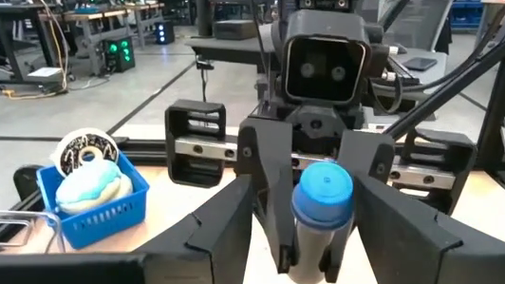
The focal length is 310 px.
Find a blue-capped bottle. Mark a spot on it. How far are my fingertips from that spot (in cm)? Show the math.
Where the fingertips would meet: at (301, 184), depth ≈ 11.0 cm
Blue-capped bottle: at (322, 197), depth ≈ 9.7 cm
Forward = object depth - fingertip depth = 9.7 - 11.0 = -1.3 cm
Right of the fingertips ≈ 0.5 cm
Down from the fingertips ≈ 0.2 cm
Total distance = √(forward² + right² + down²) = √((-1.3)² + 0.5² + 0.2²) = 1.4 cm
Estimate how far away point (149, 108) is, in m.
3.02
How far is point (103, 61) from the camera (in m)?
4.12
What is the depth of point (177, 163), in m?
0.20
